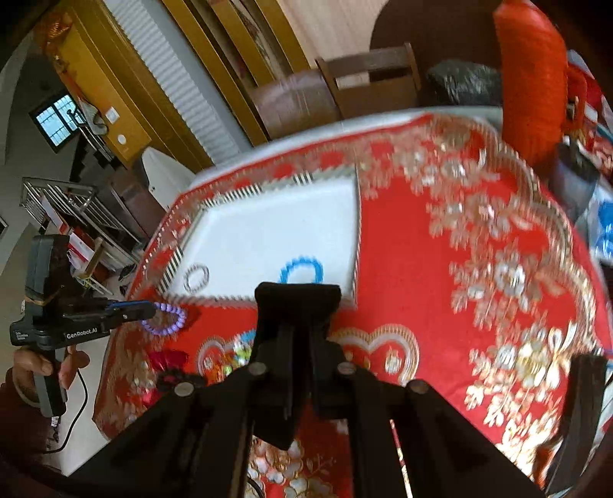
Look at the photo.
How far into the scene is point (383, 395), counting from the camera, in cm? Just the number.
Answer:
5.9
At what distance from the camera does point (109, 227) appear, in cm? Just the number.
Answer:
188.6
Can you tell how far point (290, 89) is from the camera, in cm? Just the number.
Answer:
80.1
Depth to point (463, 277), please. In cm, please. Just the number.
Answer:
21.4
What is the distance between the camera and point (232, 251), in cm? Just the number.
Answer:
38.3
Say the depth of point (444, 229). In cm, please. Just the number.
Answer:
25.7
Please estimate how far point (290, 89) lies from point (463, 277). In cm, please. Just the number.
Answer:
97.7
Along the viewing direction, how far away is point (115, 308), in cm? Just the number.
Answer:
19.0
